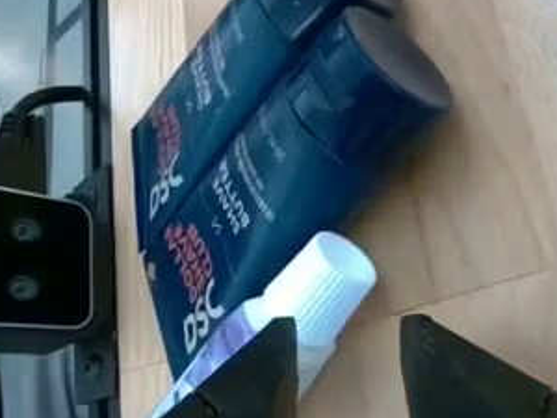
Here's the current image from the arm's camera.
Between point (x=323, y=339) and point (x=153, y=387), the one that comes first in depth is point (x=323, y=339).
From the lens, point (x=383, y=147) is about 4.5 inches away.
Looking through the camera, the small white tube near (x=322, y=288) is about 4.5 inches away.
